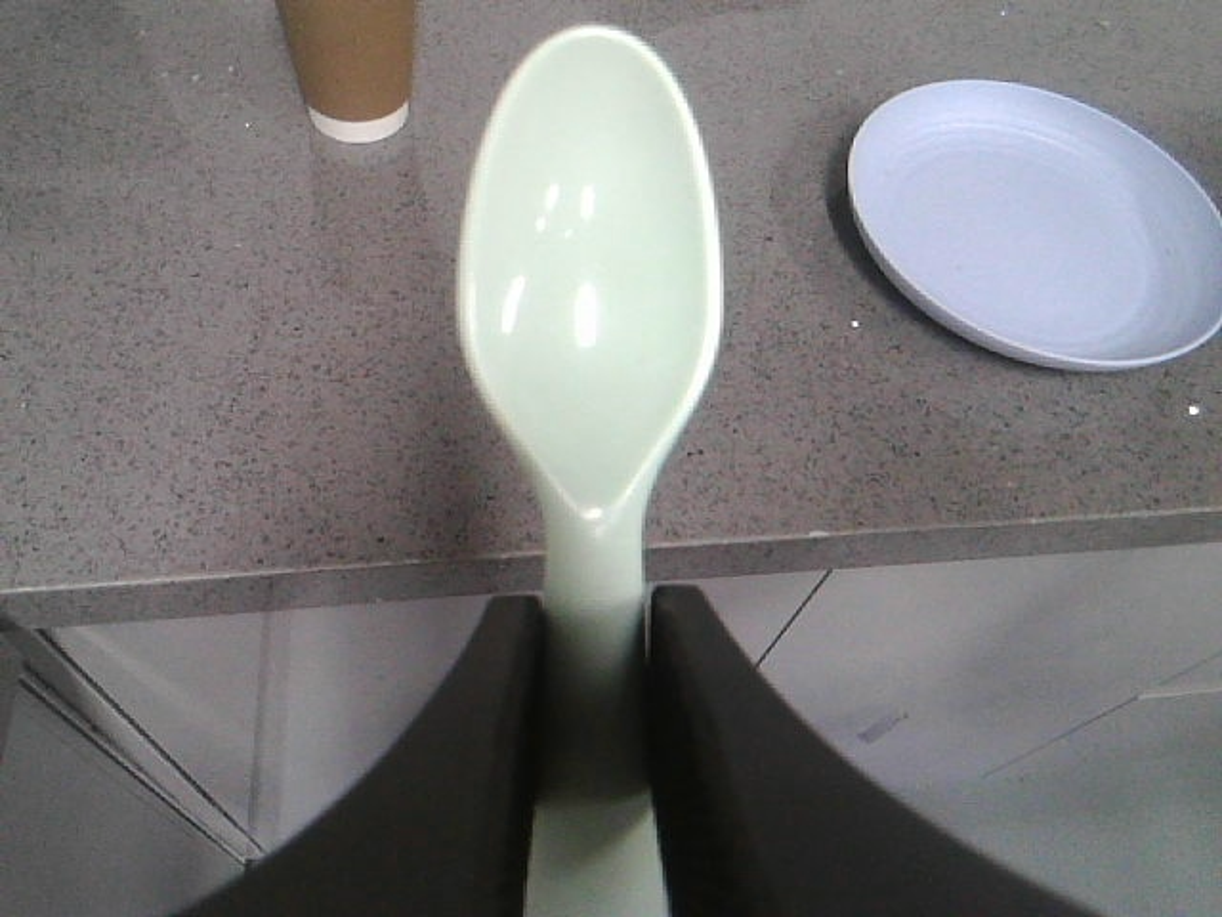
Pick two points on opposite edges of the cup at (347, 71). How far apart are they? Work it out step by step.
True span ≈ 6.1 cm
Edge pixels: (296, 71), (409, 71)
Apparent span = 409 - 296 = 113 px
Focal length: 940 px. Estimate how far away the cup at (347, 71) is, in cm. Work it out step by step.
Depth = focal length * true span / apparent span = 940 * 6.1 / 113 = 50.7 cm
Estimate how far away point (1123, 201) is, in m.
0.585
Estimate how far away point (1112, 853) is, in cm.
121.3
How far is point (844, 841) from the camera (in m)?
0.067
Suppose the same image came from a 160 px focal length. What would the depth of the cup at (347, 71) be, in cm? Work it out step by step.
Depth = focal length * true span / apparent span = 160 * 6.1 / 113 = 8.6 cm
